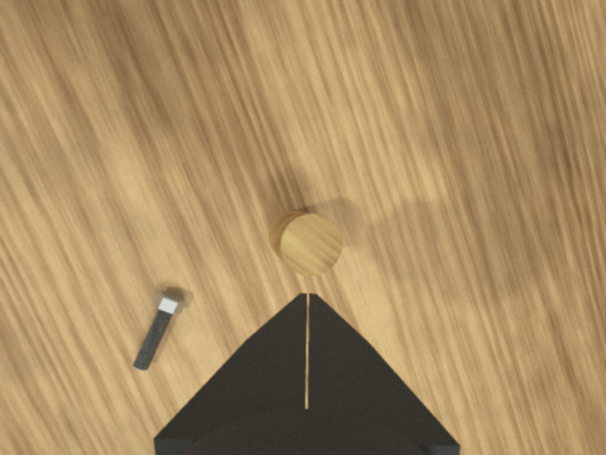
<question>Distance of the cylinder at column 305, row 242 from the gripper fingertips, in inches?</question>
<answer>3.0 inches.</answer>
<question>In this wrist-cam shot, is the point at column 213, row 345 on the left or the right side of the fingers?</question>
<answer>Left.</answer>
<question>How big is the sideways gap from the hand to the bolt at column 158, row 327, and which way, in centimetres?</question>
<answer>Left 11.0 centimetres.</answer>
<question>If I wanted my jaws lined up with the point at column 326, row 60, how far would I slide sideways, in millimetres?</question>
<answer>Right 13 millimetres.</answer>
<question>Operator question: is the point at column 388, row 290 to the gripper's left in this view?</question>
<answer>No.</answer>
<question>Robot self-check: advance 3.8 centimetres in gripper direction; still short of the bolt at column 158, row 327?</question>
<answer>Yes.</answer>
